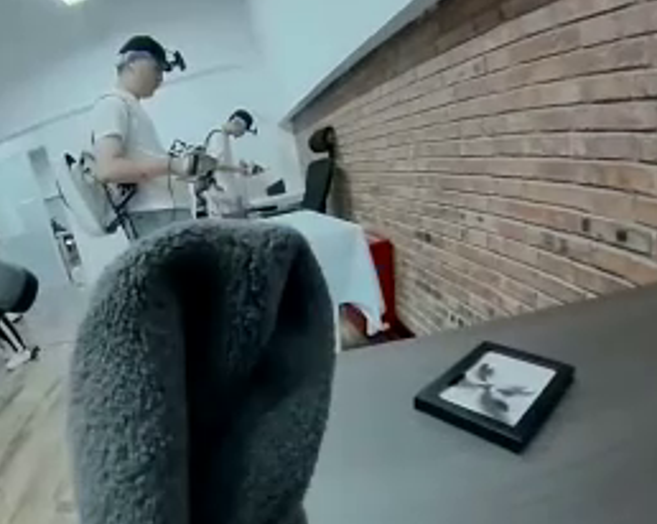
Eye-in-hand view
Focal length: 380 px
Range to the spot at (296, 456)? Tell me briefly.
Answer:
The range from the camera to the spot at (296, 456) is 8.6cm.
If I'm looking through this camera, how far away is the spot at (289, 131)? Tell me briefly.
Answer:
The distance from the camera to the spot at (289, 131) is 397.6cm.
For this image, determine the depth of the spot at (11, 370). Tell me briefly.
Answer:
The distance from the camera to the spot at (11, 370) is 238.0cm.
